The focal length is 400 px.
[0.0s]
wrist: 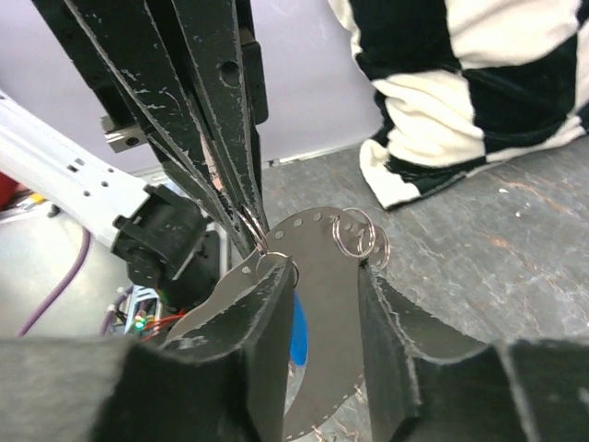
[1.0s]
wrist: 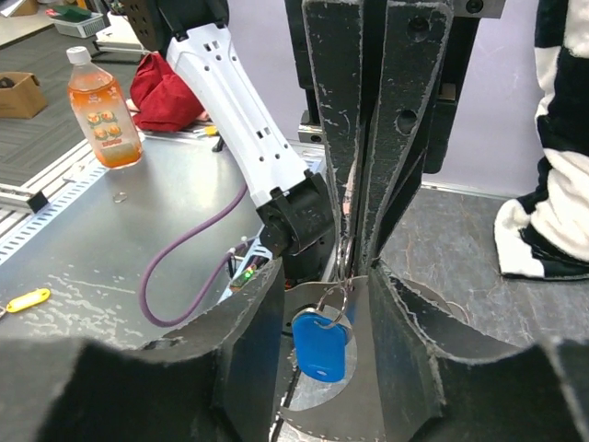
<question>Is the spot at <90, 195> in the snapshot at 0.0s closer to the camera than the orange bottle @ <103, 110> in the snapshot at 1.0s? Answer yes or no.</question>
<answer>Yes.</answer>
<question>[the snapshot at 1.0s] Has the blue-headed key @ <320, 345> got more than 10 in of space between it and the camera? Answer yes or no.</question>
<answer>No.</answer>
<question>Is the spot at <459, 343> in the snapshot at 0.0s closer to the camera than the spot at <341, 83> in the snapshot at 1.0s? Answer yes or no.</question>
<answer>Yes.</answer>
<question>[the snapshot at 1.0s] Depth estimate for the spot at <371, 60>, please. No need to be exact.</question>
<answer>6 in.</answer>
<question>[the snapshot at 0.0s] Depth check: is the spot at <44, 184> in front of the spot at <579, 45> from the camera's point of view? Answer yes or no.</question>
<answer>Yes.</answer>
